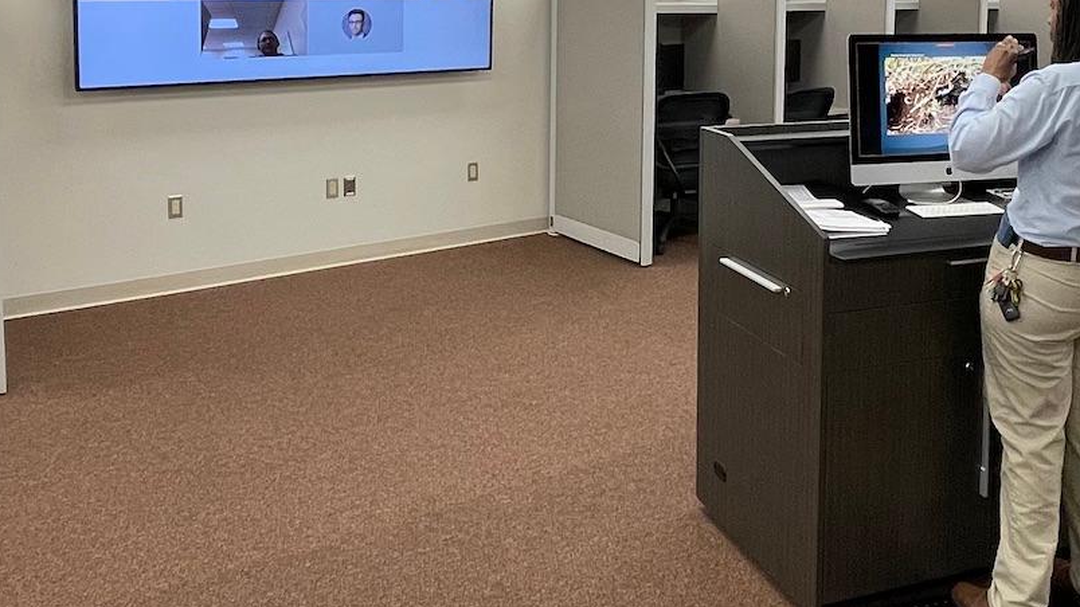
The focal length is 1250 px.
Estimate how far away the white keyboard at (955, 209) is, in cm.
296.7
